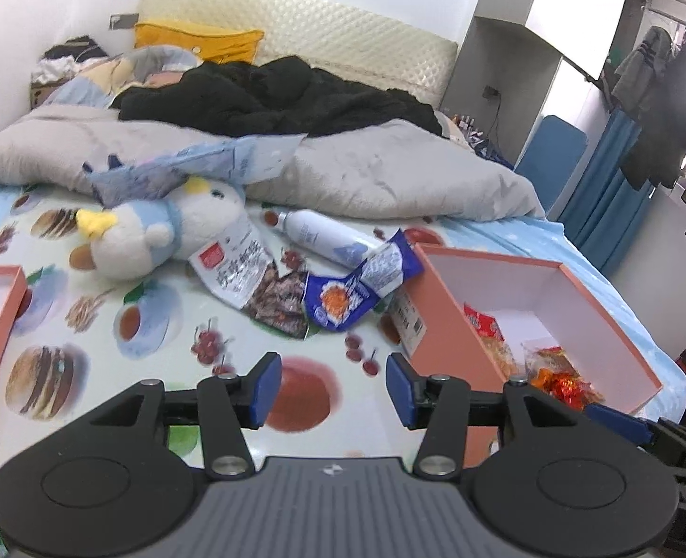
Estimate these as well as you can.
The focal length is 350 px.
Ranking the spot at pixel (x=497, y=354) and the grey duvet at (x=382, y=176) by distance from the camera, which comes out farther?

grey duvet at (x=382, y=176)

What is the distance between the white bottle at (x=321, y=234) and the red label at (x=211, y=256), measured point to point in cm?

17.6

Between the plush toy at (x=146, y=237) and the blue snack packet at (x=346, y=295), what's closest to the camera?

plush toy

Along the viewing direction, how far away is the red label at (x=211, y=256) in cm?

42.6

